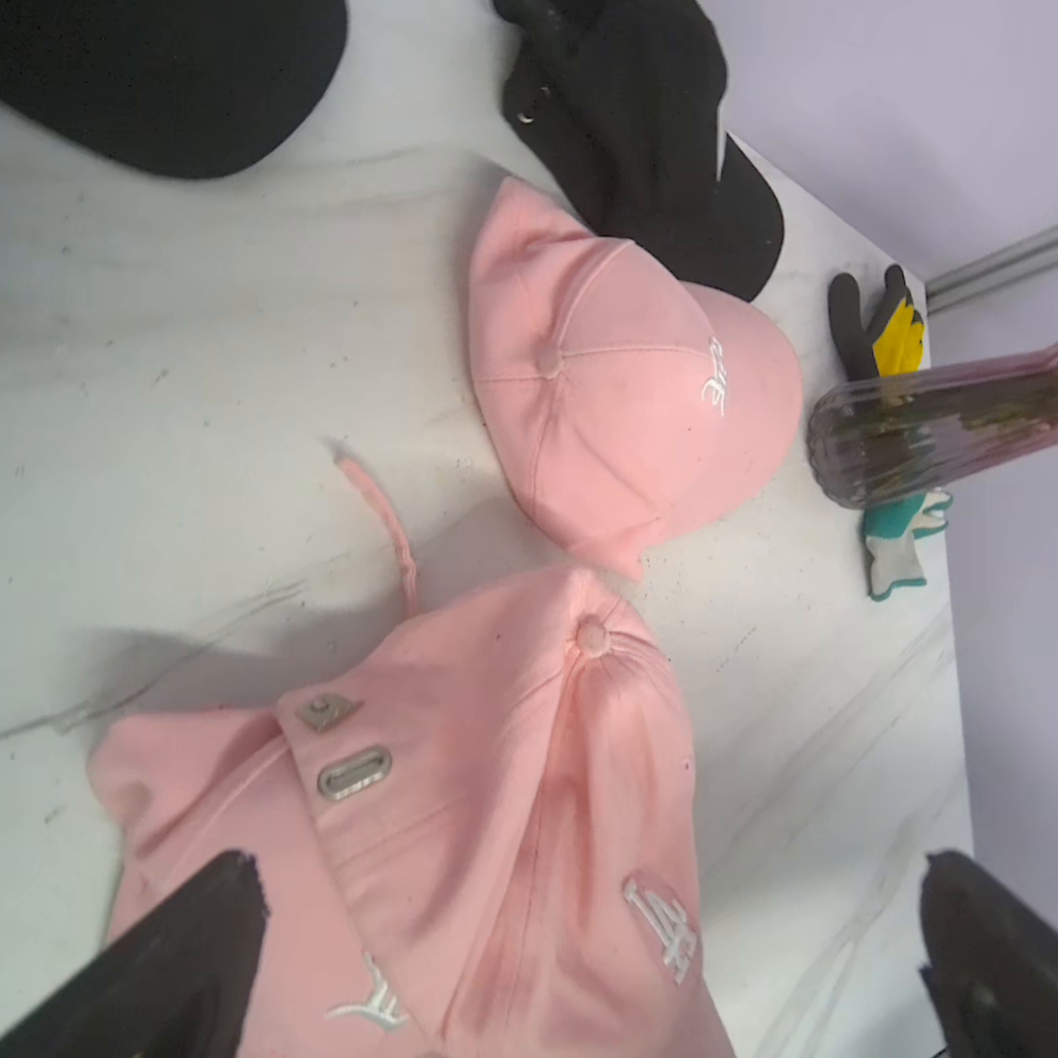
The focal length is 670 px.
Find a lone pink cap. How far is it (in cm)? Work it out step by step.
Position in the image: (632, 382)
Opposite edges: (535, 524), (670, 273)
Apparent size = √((670 - 535)² + (524 - 273)²) = 285 px
Actual size ≈ 15.3 cm
Depth = focal length × actual size / apparent size = 670 × 15.3 / 285 = 36.0 cm
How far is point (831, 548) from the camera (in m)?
0.57
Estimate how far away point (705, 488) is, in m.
0.44
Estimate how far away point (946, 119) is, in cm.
58.0
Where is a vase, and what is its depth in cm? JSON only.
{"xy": [949, 411], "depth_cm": 49.4}
